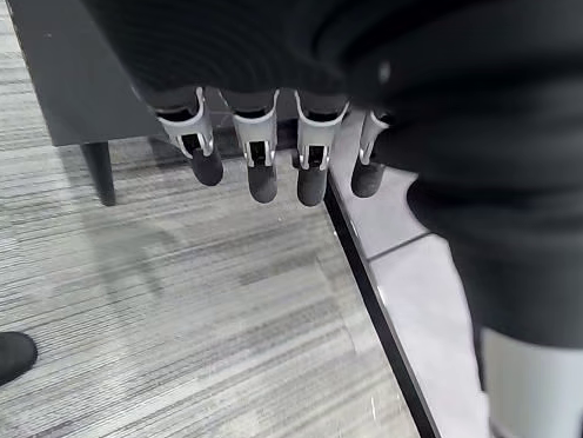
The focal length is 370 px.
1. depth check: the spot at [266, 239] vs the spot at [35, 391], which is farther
spot at [266, 239]
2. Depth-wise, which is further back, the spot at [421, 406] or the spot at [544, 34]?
spot at [421, 406]
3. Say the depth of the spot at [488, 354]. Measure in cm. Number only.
7.7
